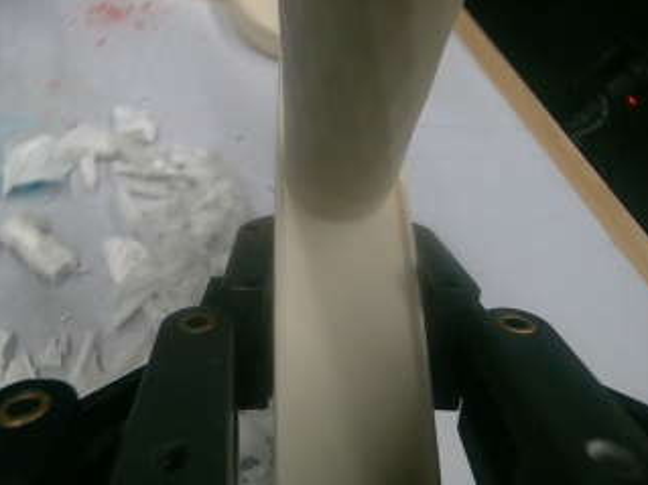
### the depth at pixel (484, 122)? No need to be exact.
37 cm.

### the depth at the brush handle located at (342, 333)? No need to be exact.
8 cm.

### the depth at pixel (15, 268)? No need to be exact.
16 cm.

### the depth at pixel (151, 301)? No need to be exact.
17 cm.

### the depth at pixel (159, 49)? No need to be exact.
26 cm.

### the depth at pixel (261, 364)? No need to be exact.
8 cm.

